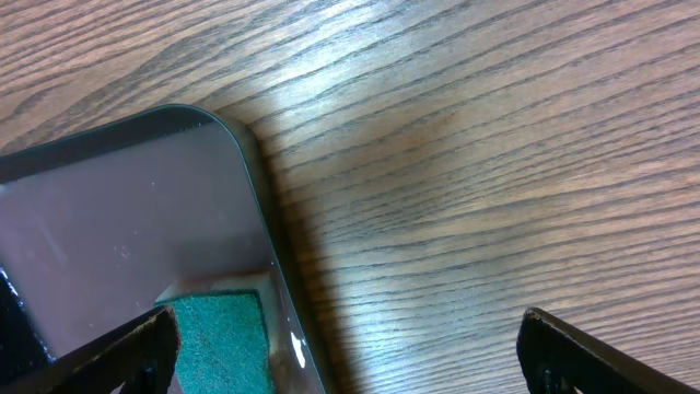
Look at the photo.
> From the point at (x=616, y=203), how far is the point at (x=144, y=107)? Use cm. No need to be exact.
24 cm.
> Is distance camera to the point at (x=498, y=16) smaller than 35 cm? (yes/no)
Yes.
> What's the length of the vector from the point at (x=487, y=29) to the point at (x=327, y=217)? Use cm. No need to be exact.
12 cm.
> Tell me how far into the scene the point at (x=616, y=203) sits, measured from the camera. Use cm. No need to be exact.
17 cm.
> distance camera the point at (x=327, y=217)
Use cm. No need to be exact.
19 cm.
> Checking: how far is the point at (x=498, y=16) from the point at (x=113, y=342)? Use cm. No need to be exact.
18 cm.
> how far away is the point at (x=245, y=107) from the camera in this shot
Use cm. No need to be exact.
17 cm.
